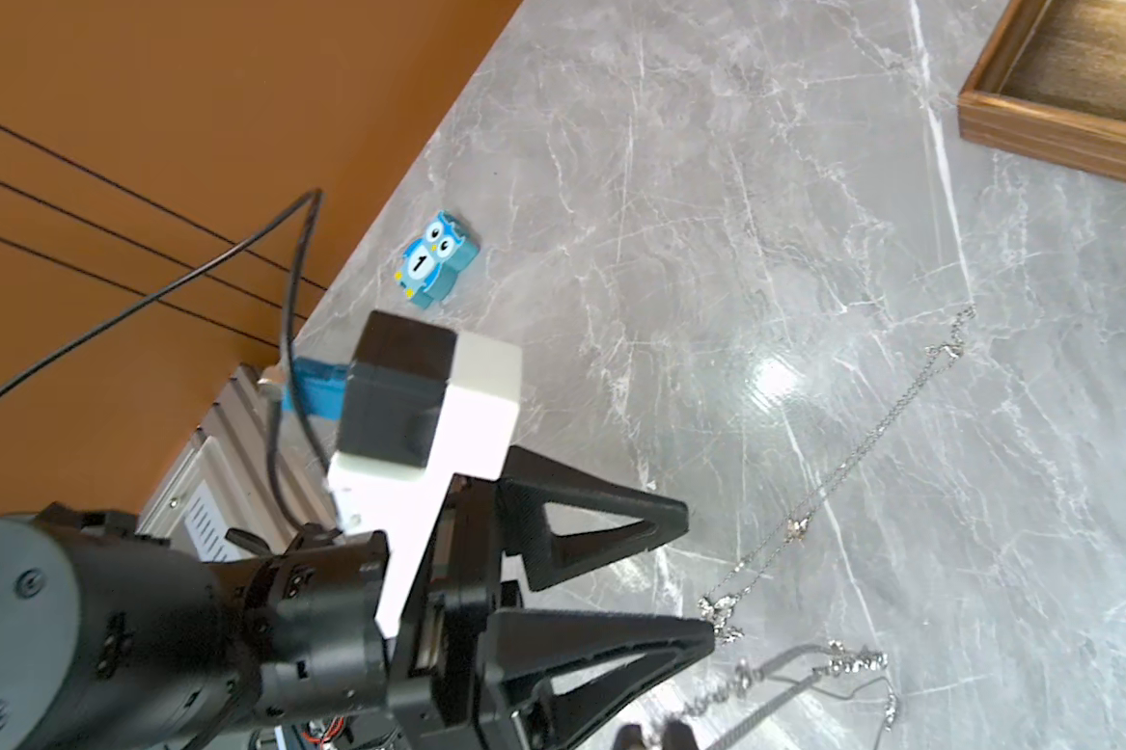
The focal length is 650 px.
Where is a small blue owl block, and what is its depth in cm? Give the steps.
Pixel: (440, 254)
Endpoints: (405, 294), (465, 229)
Apparent size = sqrt((465 - 405)**2 + (294 - 229)**2) = 88 px
Actual size ~ 7.2 cm
Depth = focal length * actual size / apparent size = 650 * 7.2 / 88 = 53.2 cm
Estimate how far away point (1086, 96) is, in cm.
35.7
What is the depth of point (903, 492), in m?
0.344
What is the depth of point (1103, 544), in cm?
29.9
